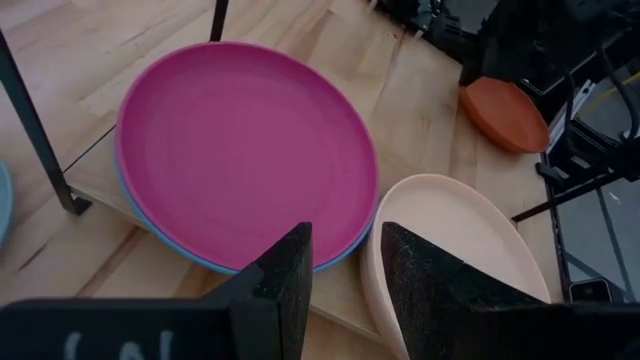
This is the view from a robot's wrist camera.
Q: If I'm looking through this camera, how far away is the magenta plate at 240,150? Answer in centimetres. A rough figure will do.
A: 26 centimetres
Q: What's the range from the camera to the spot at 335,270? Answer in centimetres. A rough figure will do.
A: 26 centimetres
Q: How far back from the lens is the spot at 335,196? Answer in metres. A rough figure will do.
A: 0.27 metres
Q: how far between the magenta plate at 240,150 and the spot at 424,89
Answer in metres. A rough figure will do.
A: 0.41 metres
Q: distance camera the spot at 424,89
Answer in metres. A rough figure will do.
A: 0.56 metres
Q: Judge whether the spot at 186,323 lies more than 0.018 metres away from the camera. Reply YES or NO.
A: YES
